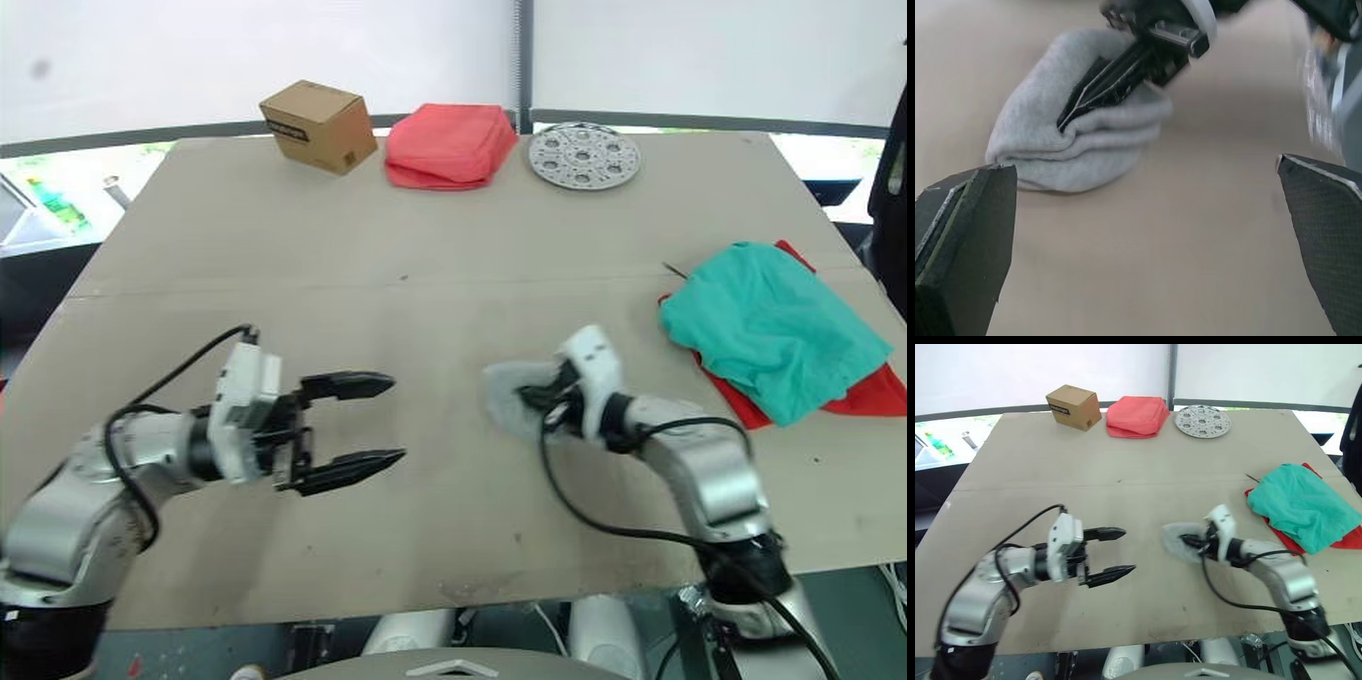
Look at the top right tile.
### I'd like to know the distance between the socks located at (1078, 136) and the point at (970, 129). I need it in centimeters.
Approximately 8.1 cm

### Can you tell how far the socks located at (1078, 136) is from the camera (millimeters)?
Approximately 232 mm

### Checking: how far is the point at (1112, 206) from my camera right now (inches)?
Approximately 8.8 in

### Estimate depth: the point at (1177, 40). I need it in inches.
Approximately 9.1 in

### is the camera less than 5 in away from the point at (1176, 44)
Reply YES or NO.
NO

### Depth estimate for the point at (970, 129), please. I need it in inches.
Approximately 10.0 in

